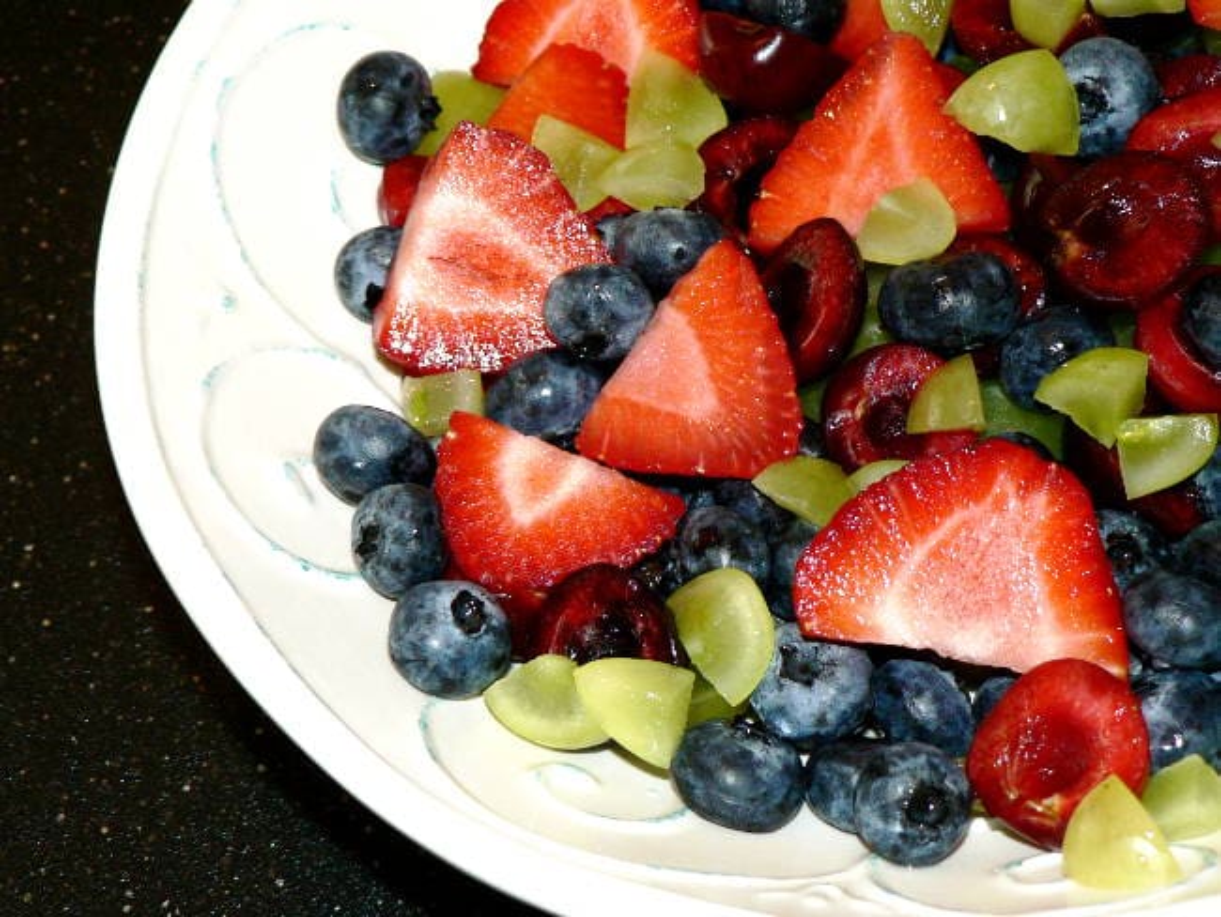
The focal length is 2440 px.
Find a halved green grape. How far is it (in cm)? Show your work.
Pixel: (726, 630)
Opposite edges: (707, 574), (746, 698)
Apparent size = sqrt((746 - 707)^2 + (698 - 574)^2) = 130 px
True size: about 1.5 cm
Depth = focal length * true size / apparent size = 2440 * 1.5 / 130 = 28.2 cm
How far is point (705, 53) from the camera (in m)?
0.310
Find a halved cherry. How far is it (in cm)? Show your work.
Pixel: (816, 294)
Opposite edges: (816, 378), (818, 218)
Apparent size = sqrt((818 - 816)^2 + (378 - 218)^2) = 160 px
True size: about 1.9 cm
Depth = focal length * true size / apparent size = 2440 * 1.9 / 160 = 29.0 cm
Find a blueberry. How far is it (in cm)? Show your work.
Pixel: (951, 301)
Opposite edges: (878, 307), (1019, 299)
Apparent size = sqrt((1019 - 878)^2 + (307 - 299)^2) = 141 px
True size: about 1.7 cm
Depth = focal length * true size / apparent size = 2440 * 1.7 / 141 = 29.4 cm
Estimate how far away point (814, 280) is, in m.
0.289
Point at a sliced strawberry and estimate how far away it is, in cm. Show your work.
Pixel: (966, 564)
Opposite edges: (801, 557), (1109, 572)
Apparent size = sqrt((1109 - 801)^2 + (572 - 557)^2) = 308 px
True size: about 3.5 cm
Depth = focal length * true size / apparent size = 2440 * 3.5 / 308 = 27.7 cm
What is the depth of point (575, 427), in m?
0.294
